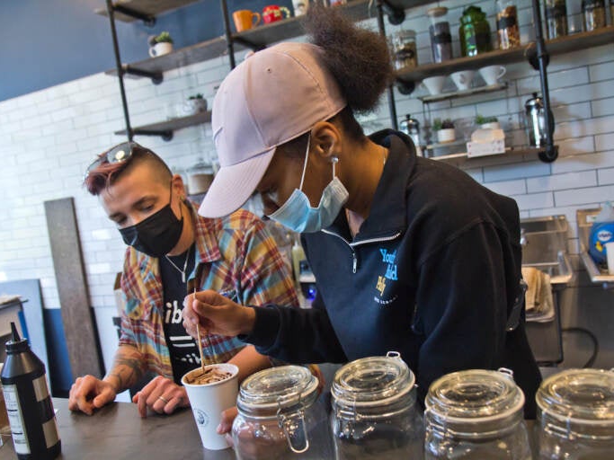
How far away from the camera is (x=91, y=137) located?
4869mm

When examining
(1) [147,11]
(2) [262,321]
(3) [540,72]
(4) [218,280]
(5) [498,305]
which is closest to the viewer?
(5) [498,305]

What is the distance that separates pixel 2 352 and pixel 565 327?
385 cm

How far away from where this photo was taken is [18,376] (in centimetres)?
118

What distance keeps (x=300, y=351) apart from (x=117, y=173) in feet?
3.10

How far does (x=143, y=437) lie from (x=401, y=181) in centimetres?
89

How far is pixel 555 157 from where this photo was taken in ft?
10.7

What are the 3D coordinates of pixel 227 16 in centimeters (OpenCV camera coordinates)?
(-58, -157, 365)

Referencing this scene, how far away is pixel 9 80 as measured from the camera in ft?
17.0

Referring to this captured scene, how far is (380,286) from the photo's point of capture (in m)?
1.20

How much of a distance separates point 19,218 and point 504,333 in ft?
18.2

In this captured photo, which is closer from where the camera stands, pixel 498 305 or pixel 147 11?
pixel 498 305

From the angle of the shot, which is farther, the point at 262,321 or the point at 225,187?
the point at 262,321

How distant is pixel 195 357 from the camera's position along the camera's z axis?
188 cm

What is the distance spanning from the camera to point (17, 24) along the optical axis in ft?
16.6

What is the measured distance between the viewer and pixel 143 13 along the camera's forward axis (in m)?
4.38

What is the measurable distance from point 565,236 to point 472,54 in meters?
1.37

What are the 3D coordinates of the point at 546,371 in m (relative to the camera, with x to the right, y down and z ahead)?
(0.68, 0.40, 1.40)

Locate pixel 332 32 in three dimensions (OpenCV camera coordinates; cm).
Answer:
(6, -49, 121)

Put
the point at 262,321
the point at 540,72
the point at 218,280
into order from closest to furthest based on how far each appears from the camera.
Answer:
1. the point at 262,321
2. the point at 218,280
3. the point at 540,72

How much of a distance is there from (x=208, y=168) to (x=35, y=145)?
87.4 inches

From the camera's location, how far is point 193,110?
13.4 feet

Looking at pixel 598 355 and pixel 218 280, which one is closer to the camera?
pixel 218 280
